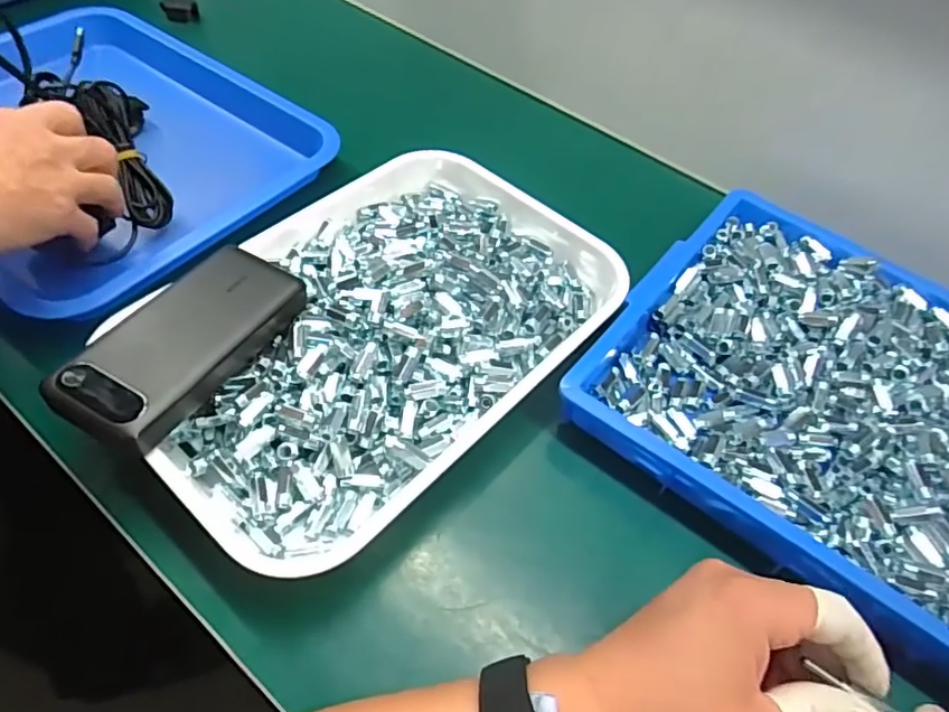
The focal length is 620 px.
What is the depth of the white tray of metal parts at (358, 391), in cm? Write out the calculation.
Opposite edges: (184, 507), (522, 190)
Actual size ≈ 33.7 cm
Size in pixels = √((522 − 184)² + (507 − 190)²) = 463 px
Depth = focal length × actual size ÷ size in pixels = 620 × 33.7 ÷ 463 = 45.1 cm
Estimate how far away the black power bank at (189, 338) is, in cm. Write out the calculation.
Opposite edges: (84, 431), (275, 266)
Actual size ≈ 15.9 cm
Size in pixels = √((275 − 84)² + (431 − 266)²) = 252 px
Depth = focal length × actual size ÷ size in pixels = 620 × 15.9 ÷ 252 = 39.1 cm
